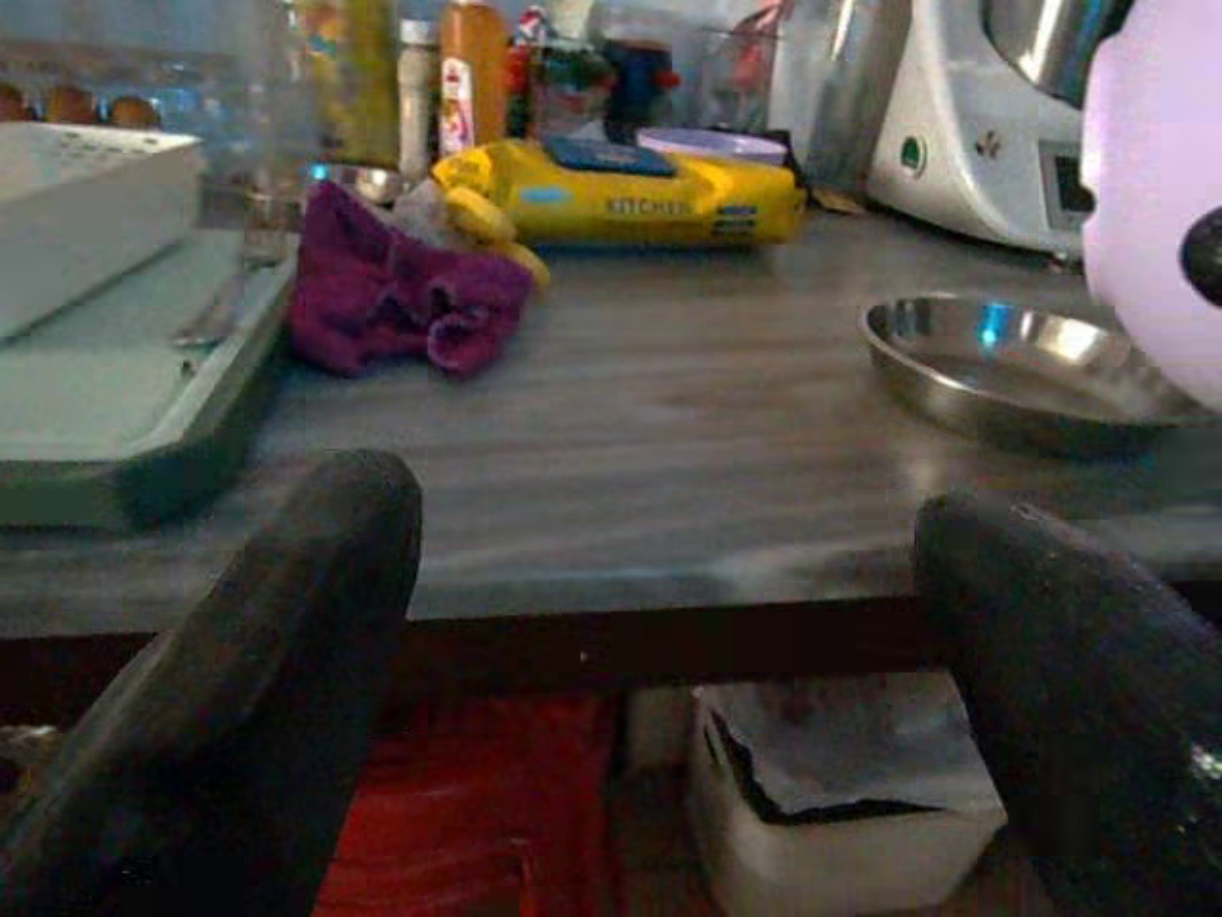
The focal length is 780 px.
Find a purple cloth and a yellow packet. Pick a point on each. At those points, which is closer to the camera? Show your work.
Purple cloth: at (396, 295), depth ≈ 34.9 cm
Yellow packet: at (611, 193), depth ≈ 50.1 cm
Comparison: 34.9 < 50.1
Closer to the camera: purple cloth
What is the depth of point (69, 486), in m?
0.21
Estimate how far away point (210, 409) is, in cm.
25.3
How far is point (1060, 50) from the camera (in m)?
0.64
